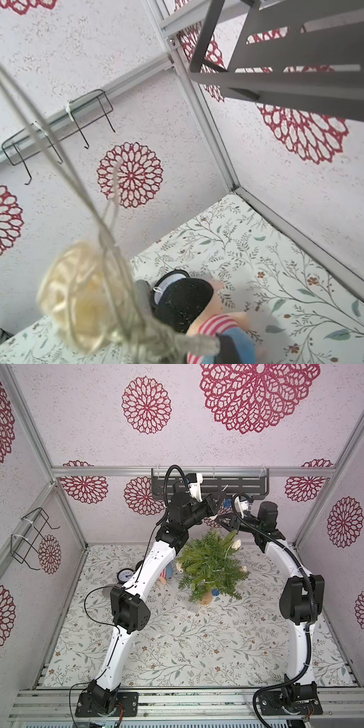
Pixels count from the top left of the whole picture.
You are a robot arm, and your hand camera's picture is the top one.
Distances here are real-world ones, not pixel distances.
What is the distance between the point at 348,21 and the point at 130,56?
0.612 m

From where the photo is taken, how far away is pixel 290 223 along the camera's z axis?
0.623m

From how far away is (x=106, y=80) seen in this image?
2.357ft

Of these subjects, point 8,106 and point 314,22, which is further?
point 8,106

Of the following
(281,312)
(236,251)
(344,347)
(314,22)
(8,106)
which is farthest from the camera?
(8,106)

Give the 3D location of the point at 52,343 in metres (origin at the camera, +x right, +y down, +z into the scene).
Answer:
(-0.283, 0.334, 0.667)

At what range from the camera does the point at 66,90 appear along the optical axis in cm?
70.3

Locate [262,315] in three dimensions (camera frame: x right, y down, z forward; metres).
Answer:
(0.132, 0.203, 0.470)

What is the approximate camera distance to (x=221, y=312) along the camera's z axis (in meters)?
0.456

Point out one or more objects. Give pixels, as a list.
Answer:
- cream ball (83, 301)

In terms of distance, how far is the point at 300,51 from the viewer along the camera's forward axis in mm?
212

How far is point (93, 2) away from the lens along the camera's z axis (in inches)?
26.28

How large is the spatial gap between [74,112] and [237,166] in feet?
1.382

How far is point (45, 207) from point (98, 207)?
0.126 meters

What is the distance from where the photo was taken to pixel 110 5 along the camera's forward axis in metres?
0.676

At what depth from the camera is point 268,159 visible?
0.573 m

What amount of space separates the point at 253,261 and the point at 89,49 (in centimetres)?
56.8

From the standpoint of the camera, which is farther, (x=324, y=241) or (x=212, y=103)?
(x=212, y=103)
